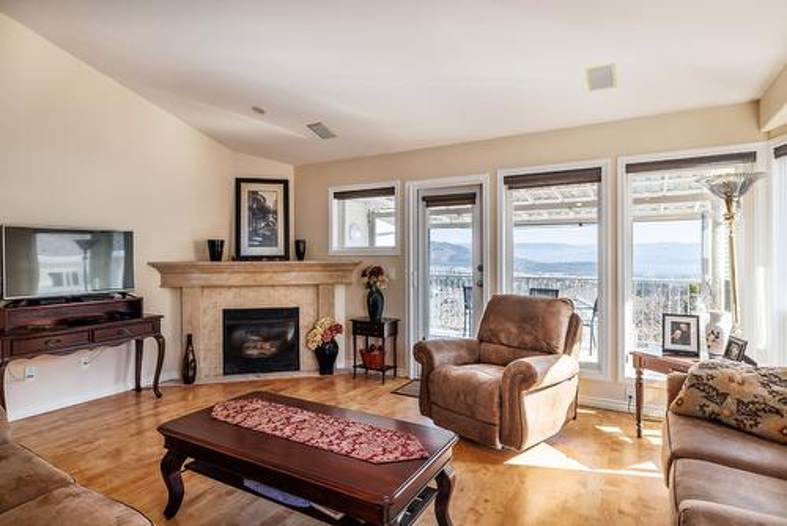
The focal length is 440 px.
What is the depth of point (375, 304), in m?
4.688
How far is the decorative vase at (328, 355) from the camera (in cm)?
480.9
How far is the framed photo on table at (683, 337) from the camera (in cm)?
305.5
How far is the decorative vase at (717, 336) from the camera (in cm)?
279.3
